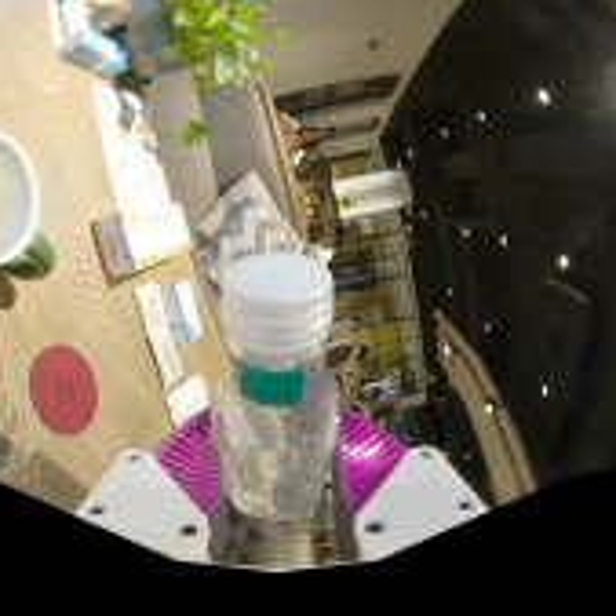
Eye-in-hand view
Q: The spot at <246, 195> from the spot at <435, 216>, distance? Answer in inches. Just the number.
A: 183.0
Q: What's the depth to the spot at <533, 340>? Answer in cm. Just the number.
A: 288.5
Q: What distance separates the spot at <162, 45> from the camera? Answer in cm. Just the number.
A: 31.8
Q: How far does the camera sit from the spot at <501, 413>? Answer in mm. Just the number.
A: 3491
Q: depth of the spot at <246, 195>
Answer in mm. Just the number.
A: 1247
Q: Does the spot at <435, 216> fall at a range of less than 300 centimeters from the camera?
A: no
